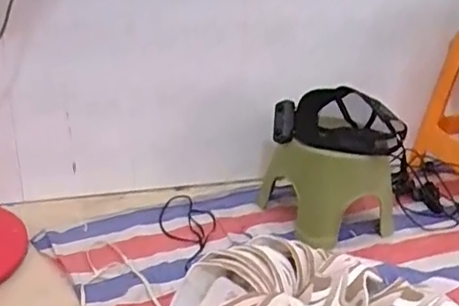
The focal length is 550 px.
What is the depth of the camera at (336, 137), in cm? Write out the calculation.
Edges: (274, 110), (407, 128)
Physical size ~ 32.6 cm
Size in pixels = sqrt((407 - 274)**2 + (128 - 110)**2) = 134 px
Distance = focal length * physical size / size in pixels = 550 * 32.6 / 134 = 133.8 cm
